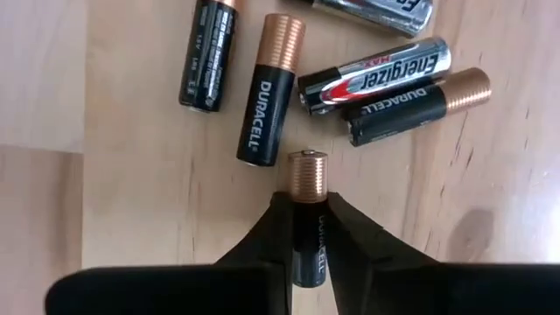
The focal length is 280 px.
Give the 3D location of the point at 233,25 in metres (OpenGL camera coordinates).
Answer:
(-0.016, 0.039, -0.085)

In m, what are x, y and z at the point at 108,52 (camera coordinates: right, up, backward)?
(-0.054, 0.032, -0.086)

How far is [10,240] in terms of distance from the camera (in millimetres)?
94

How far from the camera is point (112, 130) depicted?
8.9 centimetres

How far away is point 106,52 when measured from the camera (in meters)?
0.09

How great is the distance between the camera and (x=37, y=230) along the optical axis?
0.09 m

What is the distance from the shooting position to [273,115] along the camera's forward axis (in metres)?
0.09

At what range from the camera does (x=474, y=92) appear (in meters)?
0.09

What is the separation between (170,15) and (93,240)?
7.8cm

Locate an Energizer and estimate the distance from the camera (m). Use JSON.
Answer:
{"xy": [376, 75], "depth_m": 0.085}

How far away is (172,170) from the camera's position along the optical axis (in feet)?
0.30

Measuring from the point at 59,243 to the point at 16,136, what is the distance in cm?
3.7

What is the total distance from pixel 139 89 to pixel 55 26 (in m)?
0.03

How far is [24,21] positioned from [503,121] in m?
0.15

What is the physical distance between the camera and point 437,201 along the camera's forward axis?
0.323 feet
